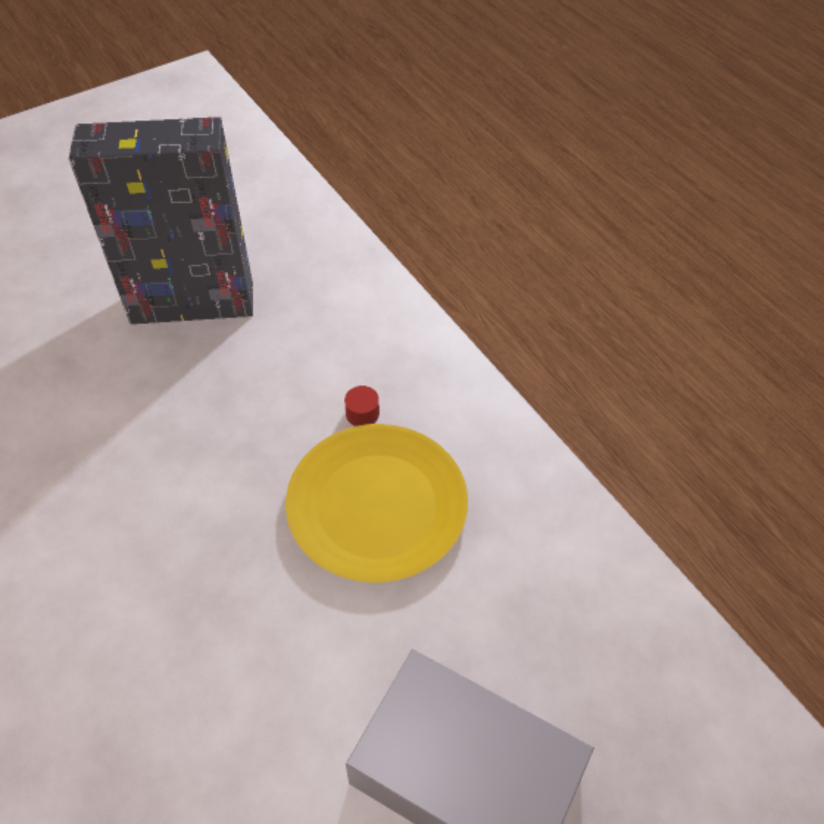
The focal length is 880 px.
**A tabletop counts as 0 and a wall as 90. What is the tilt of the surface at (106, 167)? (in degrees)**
90

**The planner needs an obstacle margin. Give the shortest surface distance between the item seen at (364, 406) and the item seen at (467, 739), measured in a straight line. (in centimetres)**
20.8

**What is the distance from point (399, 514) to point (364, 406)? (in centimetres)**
9.4

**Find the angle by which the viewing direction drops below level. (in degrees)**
54

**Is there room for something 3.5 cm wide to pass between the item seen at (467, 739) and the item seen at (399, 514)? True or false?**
true

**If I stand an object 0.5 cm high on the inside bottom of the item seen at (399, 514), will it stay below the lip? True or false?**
true

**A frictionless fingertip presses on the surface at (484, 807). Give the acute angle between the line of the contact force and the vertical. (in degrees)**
0

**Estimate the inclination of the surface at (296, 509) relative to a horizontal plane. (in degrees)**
24

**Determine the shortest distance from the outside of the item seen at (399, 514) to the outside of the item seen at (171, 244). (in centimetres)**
15.6

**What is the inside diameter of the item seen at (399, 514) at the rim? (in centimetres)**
13.2

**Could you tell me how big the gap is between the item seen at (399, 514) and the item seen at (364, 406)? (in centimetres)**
0.6

